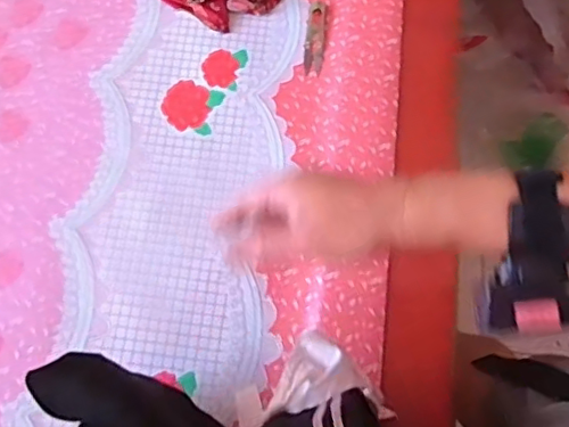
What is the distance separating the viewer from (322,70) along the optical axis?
0.695 m

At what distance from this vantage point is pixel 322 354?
0.525 metres

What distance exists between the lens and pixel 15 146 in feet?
2.227

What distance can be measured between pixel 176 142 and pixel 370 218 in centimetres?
35.1

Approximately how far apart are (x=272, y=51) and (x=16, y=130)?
0.293m

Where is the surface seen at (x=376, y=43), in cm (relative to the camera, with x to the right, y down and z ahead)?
(10.3, -19.2, 69.2)

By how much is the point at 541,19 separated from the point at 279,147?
0.977 meters

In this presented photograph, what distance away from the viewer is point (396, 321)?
62.8cm

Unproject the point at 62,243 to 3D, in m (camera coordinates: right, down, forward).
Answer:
(-0.224, 0.026, 0.653)

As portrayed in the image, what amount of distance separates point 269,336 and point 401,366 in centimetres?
12.7

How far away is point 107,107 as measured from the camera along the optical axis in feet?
2.262

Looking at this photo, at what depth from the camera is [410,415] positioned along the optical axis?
0.609 m

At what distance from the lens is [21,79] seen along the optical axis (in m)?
0.695

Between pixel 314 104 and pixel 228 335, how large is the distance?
10.07 inches

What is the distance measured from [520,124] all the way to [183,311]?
95.8 cm

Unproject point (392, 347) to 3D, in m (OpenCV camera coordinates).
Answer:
(0.101, 0.121, 0.624)

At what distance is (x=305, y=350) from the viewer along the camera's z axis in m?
0.529

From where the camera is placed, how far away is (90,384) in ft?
1.464
